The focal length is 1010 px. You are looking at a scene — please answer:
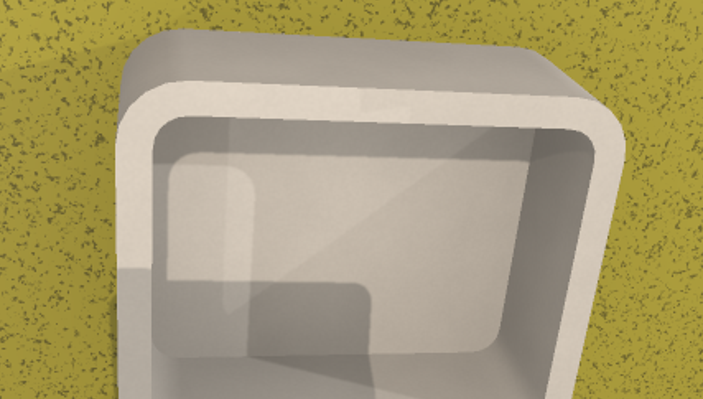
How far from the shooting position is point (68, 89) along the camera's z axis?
19.4 cm

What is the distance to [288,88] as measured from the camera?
0.167m

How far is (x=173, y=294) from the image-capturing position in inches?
8.35

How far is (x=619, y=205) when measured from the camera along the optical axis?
226 mm

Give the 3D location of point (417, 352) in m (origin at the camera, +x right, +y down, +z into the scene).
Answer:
(0.015, 0.035, 0.229)

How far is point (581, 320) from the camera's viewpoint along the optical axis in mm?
196

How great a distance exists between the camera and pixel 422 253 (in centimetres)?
21.9

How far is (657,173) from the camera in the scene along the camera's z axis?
0.225 metres

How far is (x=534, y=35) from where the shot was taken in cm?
20.6

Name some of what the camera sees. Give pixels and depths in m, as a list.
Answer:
- tray [353,246]: 0.215 m
